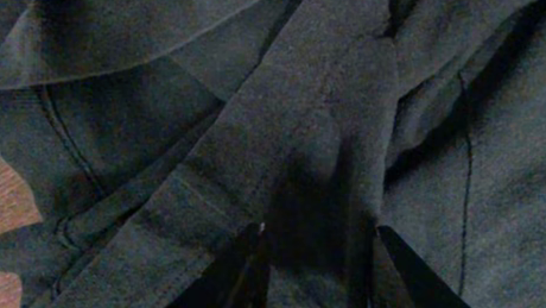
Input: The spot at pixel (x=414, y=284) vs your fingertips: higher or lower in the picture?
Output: lower
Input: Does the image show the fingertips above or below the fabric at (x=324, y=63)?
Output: below
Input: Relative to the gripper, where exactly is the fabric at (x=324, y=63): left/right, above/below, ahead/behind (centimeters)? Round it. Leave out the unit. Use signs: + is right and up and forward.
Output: 0, 3, 3
